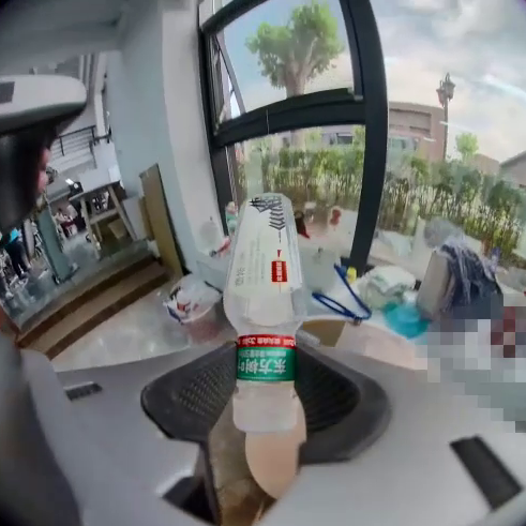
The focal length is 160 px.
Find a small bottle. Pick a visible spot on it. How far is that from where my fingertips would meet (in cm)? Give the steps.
Where the fingertips would meet: pixel (255, 340), depth ≈ 10.7 cm
Small bottle: pixel (264, 301), depth ≈ 10.8 cm
Ahead = object depth - fingertip depth = 10.8 - 10.7 = 0.1 cm
Right of the fingertips ≈ 0.6 cm
Down from the fingertips ≈ -2.8 cm
Total distance = sqrt(ahead^2 + right^2 + down^2) = sqrt(0.1^2 + 0.6^2 + (-2.8)^2) = 2.9 cm
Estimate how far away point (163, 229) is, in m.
1.272
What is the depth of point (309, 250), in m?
0.560
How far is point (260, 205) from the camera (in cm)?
14.4
